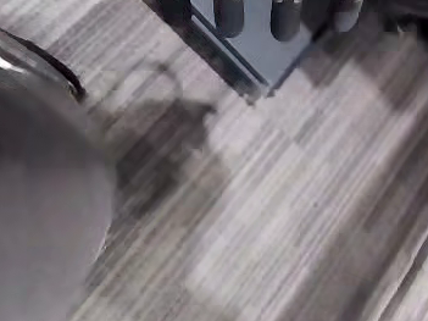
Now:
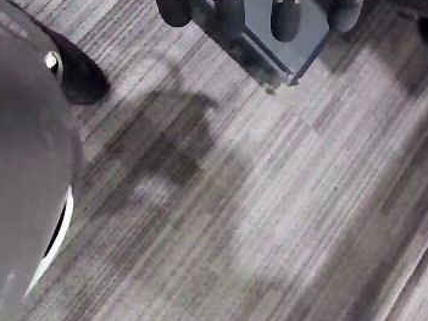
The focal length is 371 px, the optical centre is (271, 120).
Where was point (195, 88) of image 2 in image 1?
[173, 97]
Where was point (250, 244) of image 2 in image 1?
[226, 260]
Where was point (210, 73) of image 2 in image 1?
[188, 83]
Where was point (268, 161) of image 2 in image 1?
[247, 174]
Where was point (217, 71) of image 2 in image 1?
[195, 81]
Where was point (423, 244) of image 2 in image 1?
[407, 262]
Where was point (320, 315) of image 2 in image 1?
out of view
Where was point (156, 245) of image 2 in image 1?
[127, 260]
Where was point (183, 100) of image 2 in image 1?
[159, 109]
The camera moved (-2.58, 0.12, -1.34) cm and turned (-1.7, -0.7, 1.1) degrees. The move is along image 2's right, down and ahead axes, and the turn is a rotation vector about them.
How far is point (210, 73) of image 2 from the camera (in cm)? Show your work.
In image 1: (188, 83)
Lens distortion: small
With the camera's turn undone = (188, 83) rotated by (1.7, 0.7, -1.1) degrees = (192, 74)
Parallax in x = 192 - 210 = -18 px
Pixels from centre = 192 - 271 = -79 px
Depth = (focal length * move right - pixels from centre * move ahead) / parallax = (371 * (-2.58) - (-79) * (-1.34)) / (-18) = (-957.18 - 105.86) / (-18) = -1063.04 / (-18) = 59.1 cm
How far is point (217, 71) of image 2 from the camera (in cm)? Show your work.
In image 1: (195, 81)
Lens distortion: small
With the camera's turn undone = (195, 81) rotated by (1.7, 0.7, -1.1) degrees = (199, 71)
Parallax in x = 199 - 217 = -18 px
Pixels from centre = 199 - 271 = -72 px
Depth = (focal length * move right - pixels from centre * move ahead) / parallax = (371 * (-2.58) - (-72) * (-1.34)) / (-18) = (-957.18 - 96.48) / (-18) = -1053.66 / (-18) = 58.5 cm
